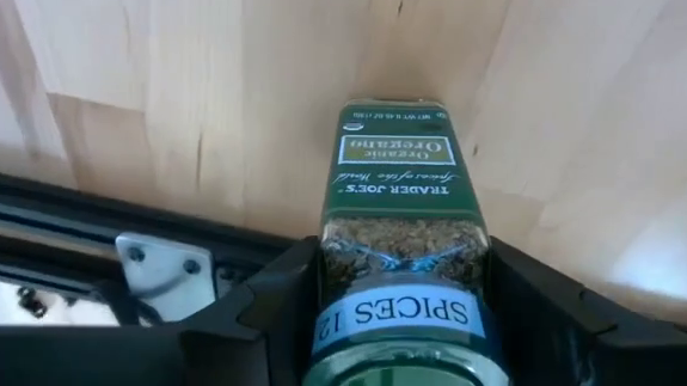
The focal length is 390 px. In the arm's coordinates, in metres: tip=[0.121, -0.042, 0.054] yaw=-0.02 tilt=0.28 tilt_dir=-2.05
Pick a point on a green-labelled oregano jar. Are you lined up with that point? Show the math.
Green-labelled oregano jar: at (399, 224)
Going straight down, the gripper lands at: (396, 137)
Error right in the image ≈ 0.003 m
Error up in the image ≈ 0.018 m, after correcting for the viewing angle (in raw pixels, the point is below the landing spot)
Image right, in the arm's axes = (cos(yaw), sin(yaw)) = (cos(-0.02), sin(-0.02)) = (1.000, -0.020)
Image up, in the arm's axes = (-sin(yaw), cos(yaw)) = (0.020, 1.000)
Move = error right × image right + error up × image up = 0.003 × (1.000, -0.020) + 0.018 × (0.020, 1.000) = (0.003, 0.018) m
Target = tip + move = (0.121, -0.042) + (0.003, 0.018) = (0.124, -0.024) m
Distance to move = √(0.003² + 0.018²) = 0.018 m
Lined up (within 0.02 m)? 0.018 < 0.02, so yes
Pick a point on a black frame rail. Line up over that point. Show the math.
Black frame rail: at (75, 212)
Going straight down, the gripper lands at: (396, 137)
Error right in the image ≈ -0.166 m
Error up in the image ≈ -0.047 m
Image right, in the arm's axes = (cos(yaw), sin(yaw)) = (cos(-0.02), sin(-0.02)) = (1.000, -0.020)
Image up, in the arm's axes = (-sin(yaw), cos(yaw)) = (0.020, 1.000)
Move = error right × image right + error up × image up = -0.166 × (1.000, -0.020) + (-0.047) × (0.020, 1.000) = (-0.167, -0.044) m
Target = tip + move = (0.121, -0.042) + (-0.167, -0.044) = (-0.046, -0.086) m
Distance to move = √((-0.167)² + (-0.044)²) = 0.173 m
Lined up to begin with (within 0.02 m)? 0.173 ≥ 0.02, so no
